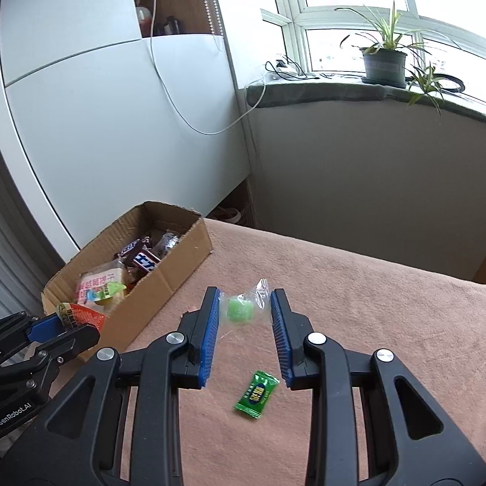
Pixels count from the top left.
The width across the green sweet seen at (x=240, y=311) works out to 1.4 cm.
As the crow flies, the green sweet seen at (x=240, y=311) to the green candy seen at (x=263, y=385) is 12.8 cm.
